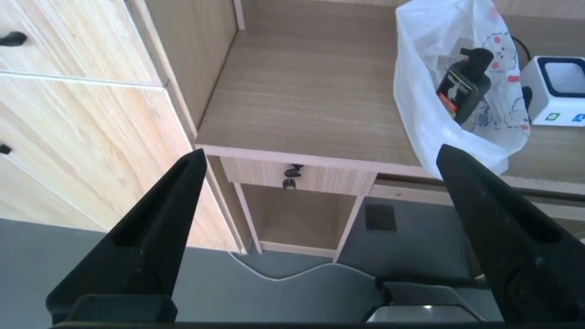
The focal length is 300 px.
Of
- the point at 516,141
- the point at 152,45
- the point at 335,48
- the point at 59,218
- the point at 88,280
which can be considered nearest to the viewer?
the point at 88,280

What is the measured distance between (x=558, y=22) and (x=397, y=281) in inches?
34.59

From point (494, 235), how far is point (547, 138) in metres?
0.59

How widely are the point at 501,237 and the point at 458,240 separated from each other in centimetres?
125.5

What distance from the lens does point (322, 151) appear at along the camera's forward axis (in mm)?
506

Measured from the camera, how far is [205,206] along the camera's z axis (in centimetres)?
75.6

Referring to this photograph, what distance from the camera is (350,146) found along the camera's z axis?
51.2 centimetres

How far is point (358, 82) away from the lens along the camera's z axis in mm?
600

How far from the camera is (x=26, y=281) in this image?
112.7 centimetres

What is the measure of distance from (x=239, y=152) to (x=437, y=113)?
1.014ft

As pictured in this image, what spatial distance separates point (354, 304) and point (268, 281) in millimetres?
310

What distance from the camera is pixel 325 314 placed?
1.03m

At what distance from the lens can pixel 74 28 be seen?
361 mm

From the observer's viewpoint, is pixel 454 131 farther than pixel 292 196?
No

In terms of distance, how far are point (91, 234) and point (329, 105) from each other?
3.821ft

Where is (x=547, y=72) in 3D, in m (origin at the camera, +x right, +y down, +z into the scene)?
(0.449, -0.175, 0.526)

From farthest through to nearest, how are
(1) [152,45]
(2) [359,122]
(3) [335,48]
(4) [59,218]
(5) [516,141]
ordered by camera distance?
(4) [59,218] → (3) [335,48] → (2) [359,122] → (5) [516,141] → (1) [152,45]

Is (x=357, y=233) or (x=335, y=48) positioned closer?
(x=335, y=48)

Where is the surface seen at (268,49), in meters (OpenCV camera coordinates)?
(-0.048, -0.263, 0.652)

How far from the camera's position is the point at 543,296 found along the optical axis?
7.4 cm

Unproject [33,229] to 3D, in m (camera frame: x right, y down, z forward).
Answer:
(-1.053, 0.235, 1.241)

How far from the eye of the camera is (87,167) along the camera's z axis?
0.66 m
